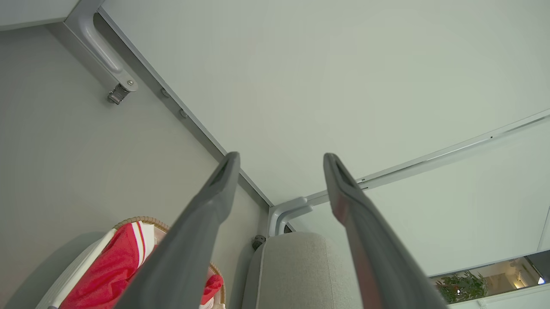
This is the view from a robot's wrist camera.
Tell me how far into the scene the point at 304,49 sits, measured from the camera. 58.9 cm
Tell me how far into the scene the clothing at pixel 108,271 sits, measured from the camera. 29.3 cm
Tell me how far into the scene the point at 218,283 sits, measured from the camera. 45.5 cm
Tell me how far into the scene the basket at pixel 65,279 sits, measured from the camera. 26.3 cm
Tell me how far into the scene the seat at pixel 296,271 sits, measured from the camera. 60.9 cm
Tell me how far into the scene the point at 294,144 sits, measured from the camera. 78.2 cm
